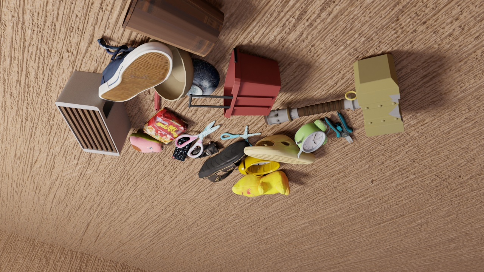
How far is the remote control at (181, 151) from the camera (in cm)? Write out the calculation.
Opposite edges: (186, 136), (177, 159)
Real span across the view ~ 8.2 cm
Span in the image = sqrt((186 - 177)**2 + (159 - 136)**2) = 25 px
Focal length ~ 350 px
Depth = focal length * real span / span in the image = 350 * 8.2 / 25 = 114.8 cm
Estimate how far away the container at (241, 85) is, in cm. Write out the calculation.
Opposite edges: (189, 95), (277, 95)
Real span across the view ~ 20.8 cm
Span in the image = 277 - 189 = 88 px
Depth = focal length * real span / span in the image = 350 * 20.8 / 88 = 82.7 cm
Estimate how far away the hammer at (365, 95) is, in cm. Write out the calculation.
Opposite edges: (264, 118), (400, 95)
Real span across the view ~ 34.0 cm
Span in the image = sqrt((400 - 264)**2 + (118 - 95)**2) = 138 px
Depth = focal length * real span / span in the image = 350 * 34.0 / 138 = 86.2 cm
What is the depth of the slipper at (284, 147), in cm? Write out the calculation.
Opposite edges: (244, 148), (315, 159)
Real span across the view ~ 21.5 cm
Span in the image = sqrt((315 - 244)**2 + (159 - 148)**2) = 72 px
Depth = focal length * real span / span in the image = 350 * 21.5 / 72 = 104.5 cm
